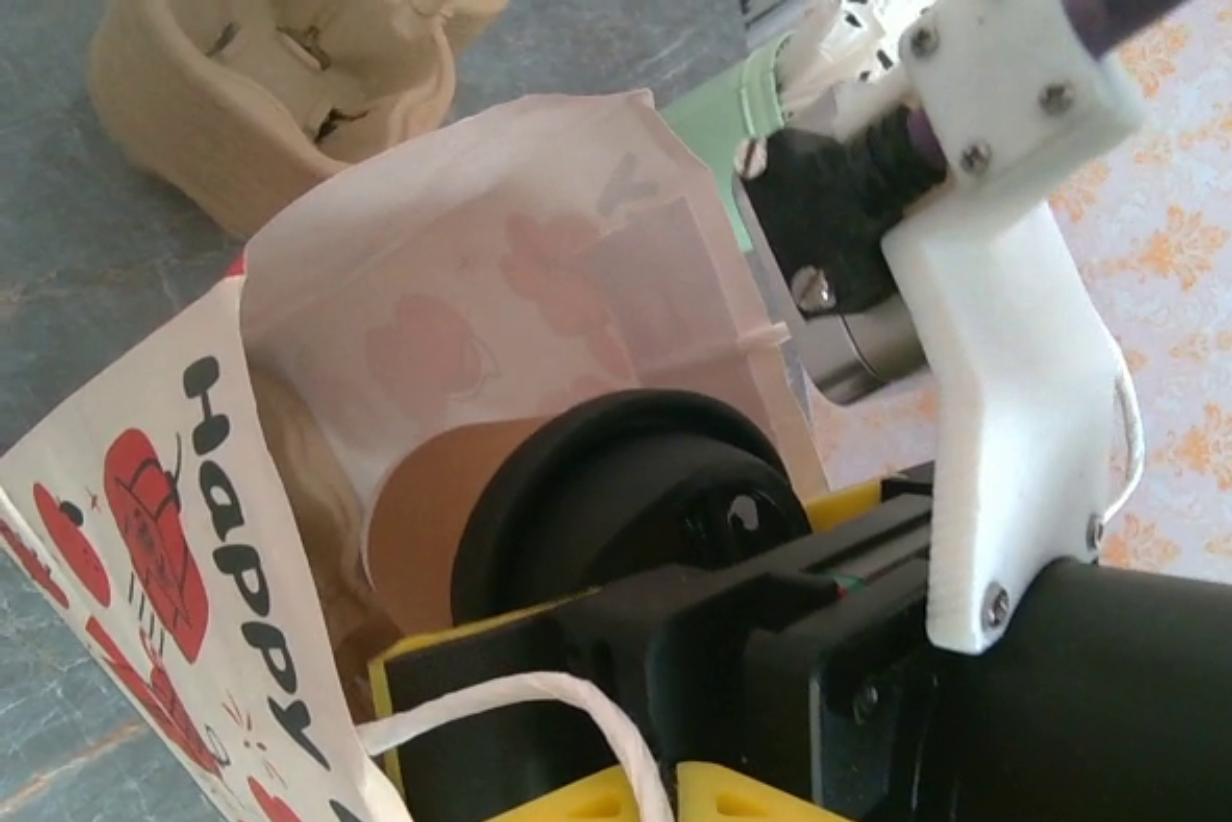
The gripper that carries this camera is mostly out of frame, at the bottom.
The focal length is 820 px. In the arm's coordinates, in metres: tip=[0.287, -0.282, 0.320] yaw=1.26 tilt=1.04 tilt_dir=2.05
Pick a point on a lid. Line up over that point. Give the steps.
Lid: at (626, 512)
Spot straight below the gripper: (490, 783)
Offset right in the image ≈ 0.025 m
Offset up in the image ≈ 0.042 m
Image right, in the arm's axes = (cos(yaw), sin(yaw)) = (cos(1.26), sin(1.26)) = (0.306, 0.952)
Image up, in the arm's axes = (-sin(yaw), cos(yaw)) = (-0.952, 0.306)
Move = offset right * image right + offset up * image up = 0.025 * (0.306, 0.952) + 0.042 * (-0.952, 0.306) = (-0.032, 0.037) m
Goal = tip + move = (0.287, -0.282) + (-0.032, 0.037) = (0.255, -0.245) m
Length of the move = sqrt((-0.032)^2 + 0.037^2) = 0.049 m
Lined up before the move (within 0.02 m)? 0.049 >= 0.02, so no
